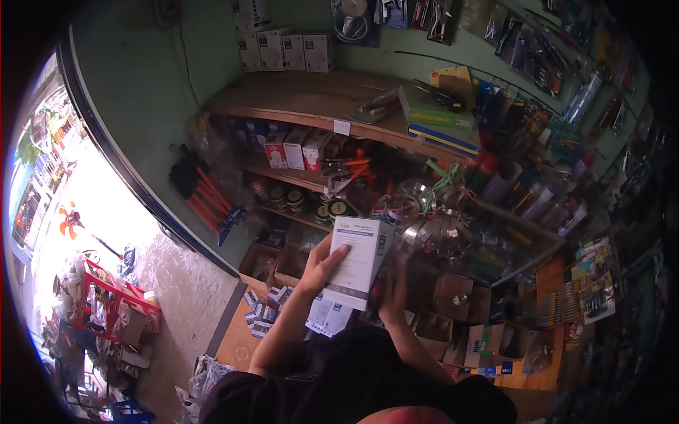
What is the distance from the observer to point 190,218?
2.729 ft

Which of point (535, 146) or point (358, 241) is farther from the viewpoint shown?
point (535, 146)

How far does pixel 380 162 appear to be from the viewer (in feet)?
2.938

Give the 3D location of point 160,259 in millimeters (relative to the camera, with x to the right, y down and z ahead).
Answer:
(-1942, 460, 1633)

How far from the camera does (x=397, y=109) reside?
23.20 inches

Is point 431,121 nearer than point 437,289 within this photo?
Yes

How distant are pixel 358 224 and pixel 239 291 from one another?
1.537 meters

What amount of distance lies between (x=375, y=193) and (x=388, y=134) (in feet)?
1.084

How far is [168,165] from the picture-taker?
67.5 centimetres

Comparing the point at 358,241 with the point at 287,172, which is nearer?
the point at 358,241

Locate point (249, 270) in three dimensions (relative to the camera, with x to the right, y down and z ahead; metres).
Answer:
(-0.747, 0.428, 1.540)

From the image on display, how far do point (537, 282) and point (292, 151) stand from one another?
1862 mm

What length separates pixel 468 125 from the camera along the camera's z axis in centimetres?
48.5

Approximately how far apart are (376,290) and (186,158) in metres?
0.863

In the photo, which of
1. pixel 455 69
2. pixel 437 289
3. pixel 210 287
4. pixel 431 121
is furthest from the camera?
pixel 210 287

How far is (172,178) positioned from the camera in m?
0.709

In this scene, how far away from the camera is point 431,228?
64.7 centimetres

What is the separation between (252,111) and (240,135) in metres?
0.339

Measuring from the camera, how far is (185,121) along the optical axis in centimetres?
63.6

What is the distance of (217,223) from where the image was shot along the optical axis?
0.980m

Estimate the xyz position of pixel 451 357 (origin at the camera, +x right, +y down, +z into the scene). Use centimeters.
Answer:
(74.4, 100.2, 116.8)

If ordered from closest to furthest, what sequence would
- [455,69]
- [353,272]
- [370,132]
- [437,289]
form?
1. [353,272]
2. [370,132]
3. [455,69]
4. [437,289]

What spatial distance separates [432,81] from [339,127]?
19.79 inches
